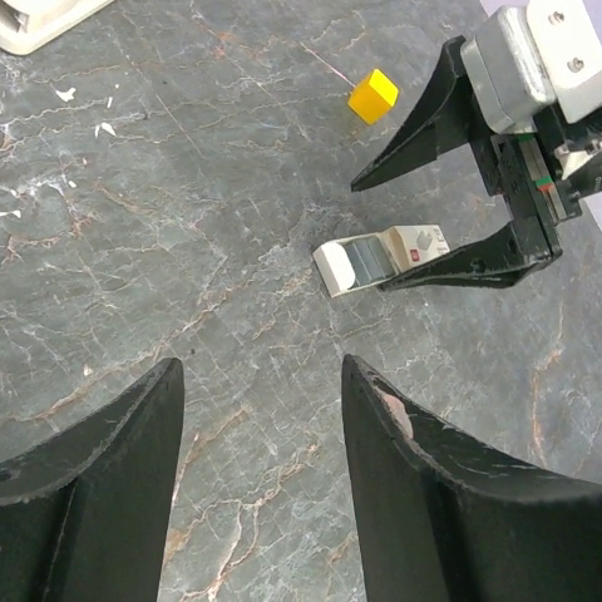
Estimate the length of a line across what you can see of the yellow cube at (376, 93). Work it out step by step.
True size ≈ 3.5 cm
Edges: (356, 114), (390, 80)
Size in pixels = √((390 - 356)² + (114 - 80)²) = 48 px
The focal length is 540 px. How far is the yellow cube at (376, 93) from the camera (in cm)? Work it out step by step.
Depth = focal length × true size / size in pixels = 540 × 3.5 / 48 = 39.4 cm
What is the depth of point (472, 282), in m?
0.318
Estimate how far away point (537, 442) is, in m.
0.396
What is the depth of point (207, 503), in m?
0.233
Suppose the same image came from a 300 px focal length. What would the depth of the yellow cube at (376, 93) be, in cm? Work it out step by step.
Depth = focal length × true size / size in pixels = 300 × 3.5 / 48 = 21.9 cm
